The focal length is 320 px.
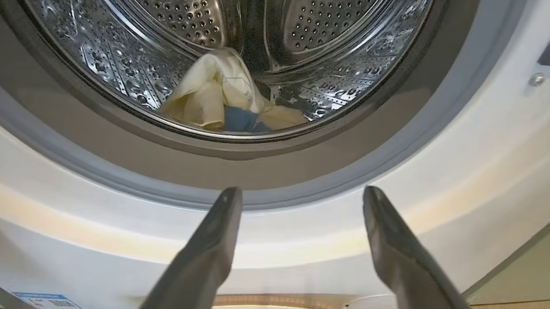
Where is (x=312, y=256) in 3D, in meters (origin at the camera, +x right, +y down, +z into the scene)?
(0.039, 0.105, 0.321)

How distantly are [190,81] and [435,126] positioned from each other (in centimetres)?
28.7

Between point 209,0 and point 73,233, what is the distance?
389 millimetres

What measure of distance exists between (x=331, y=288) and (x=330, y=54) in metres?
0.39

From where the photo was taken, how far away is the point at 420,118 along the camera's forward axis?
0.664ft

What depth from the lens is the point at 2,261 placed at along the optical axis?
0.34m

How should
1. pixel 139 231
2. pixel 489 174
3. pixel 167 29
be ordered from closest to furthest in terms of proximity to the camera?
pixel 489 174
pixel 139 231
pixel 167 29

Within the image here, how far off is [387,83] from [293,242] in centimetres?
18.2

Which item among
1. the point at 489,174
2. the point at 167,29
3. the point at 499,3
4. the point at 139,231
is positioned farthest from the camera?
the point at 167,29

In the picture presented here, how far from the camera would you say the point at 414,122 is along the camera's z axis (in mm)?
206

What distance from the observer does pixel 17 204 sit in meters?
0.28

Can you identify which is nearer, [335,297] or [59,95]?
[59,95]

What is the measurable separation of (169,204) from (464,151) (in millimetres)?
250

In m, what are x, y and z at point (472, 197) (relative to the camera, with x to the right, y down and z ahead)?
(0.163, 0.036, 0.245)

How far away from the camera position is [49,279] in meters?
0.38

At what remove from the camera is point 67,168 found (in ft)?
0.85

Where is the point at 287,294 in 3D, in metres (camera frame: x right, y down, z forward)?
(0.016, 0.176, 0.395)

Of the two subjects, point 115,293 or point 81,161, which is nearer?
point 81,161

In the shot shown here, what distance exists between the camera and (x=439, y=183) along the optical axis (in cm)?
24.8

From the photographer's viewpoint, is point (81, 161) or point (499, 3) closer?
point (499, 3)

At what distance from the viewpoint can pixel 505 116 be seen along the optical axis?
0.20 meters

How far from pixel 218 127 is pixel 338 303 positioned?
0.944 ft

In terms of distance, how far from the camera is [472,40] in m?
0.16
